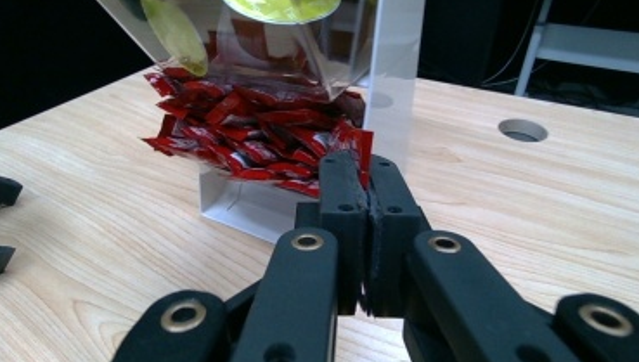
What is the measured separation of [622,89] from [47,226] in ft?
7.34

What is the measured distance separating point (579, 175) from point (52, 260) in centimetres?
44.6

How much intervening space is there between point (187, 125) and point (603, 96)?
211.5 centimetres

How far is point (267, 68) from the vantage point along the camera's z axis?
0.633 feet

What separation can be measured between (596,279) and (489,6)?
1407mm

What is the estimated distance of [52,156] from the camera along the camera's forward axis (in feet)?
1.33

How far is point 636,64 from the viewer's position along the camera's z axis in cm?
135.7

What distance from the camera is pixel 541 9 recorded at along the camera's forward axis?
4.792ft

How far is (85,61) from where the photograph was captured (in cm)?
102.9

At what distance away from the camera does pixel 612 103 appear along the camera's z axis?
1704 mm

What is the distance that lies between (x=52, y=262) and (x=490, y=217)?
1.121ft

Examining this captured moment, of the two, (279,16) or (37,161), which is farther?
(37,161)

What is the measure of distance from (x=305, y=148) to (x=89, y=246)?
0.669 feet

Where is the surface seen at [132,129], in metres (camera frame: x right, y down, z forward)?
(-0.221, -0.062, 0.444)

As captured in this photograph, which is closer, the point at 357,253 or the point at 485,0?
the point at 357,253

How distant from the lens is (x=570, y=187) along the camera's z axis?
12.79 inches

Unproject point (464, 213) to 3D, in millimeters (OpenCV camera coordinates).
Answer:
(118, 27, 306)

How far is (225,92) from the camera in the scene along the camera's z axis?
206mm

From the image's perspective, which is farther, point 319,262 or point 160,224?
point 160,224

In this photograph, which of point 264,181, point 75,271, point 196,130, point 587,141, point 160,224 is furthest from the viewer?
point 587,141

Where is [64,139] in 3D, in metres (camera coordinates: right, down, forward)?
(-0.293, -0.048, 0.432)

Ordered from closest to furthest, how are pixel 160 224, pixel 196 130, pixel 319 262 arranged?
pixel 319 262, pixel 196 130, pixel 160 224

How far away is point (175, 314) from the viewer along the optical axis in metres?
0.06
